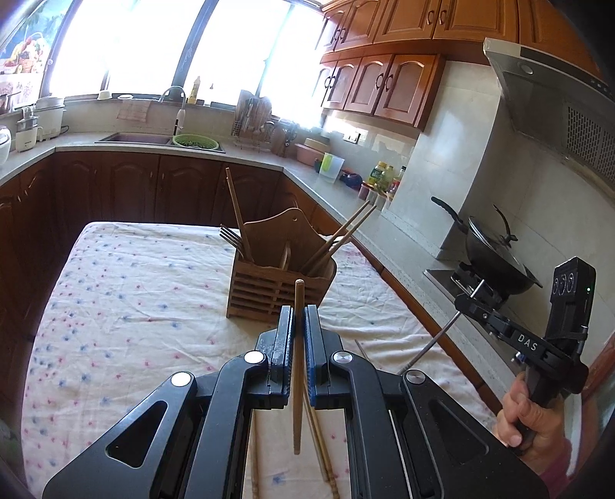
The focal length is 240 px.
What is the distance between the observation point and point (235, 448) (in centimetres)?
4.2

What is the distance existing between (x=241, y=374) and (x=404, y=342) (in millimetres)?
466

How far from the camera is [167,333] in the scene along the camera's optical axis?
0.296m

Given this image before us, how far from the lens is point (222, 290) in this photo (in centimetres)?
41.8

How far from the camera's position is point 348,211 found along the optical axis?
93.1 cm

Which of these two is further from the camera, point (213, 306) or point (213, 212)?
point (213, 212)

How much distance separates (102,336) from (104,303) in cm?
6.7

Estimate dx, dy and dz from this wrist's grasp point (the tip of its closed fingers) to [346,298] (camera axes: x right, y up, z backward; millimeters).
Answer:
(114, -68, -384)

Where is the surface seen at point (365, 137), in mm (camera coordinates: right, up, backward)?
(494, 813, -1502)

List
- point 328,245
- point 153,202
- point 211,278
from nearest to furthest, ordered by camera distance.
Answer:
point 328,245 < point 211,278 < point 153,202

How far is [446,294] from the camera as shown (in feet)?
1.844

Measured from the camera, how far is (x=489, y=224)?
72.2 cm

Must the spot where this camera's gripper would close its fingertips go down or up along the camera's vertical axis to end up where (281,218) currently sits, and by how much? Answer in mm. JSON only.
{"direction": "up", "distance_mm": 86}

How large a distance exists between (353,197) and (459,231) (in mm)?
590

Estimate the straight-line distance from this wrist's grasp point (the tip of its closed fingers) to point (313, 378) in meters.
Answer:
0.060

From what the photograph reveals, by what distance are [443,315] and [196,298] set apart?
0.541m

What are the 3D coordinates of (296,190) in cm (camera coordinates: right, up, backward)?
(0.1, 31.6, -118.6)

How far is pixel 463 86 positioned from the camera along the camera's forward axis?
61.8 cm

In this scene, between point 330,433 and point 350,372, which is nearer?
point 350,372

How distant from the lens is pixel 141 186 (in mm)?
1066

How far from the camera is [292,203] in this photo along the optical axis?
1216 mm

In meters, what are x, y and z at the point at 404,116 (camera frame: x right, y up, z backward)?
(0.496, 0.624, -0.876)

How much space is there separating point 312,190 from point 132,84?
1.704m

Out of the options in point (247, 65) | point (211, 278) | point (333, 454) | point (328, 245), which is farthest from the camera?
point (247, 65)

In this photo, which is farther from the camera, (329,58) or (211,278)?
(329,58)

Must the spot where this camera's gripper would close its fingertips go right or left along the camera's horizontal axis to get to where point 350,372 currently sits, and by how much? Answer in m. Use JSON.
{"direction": "right", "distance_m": 0.019}

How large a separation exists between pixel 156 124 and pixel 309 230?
1.617 m
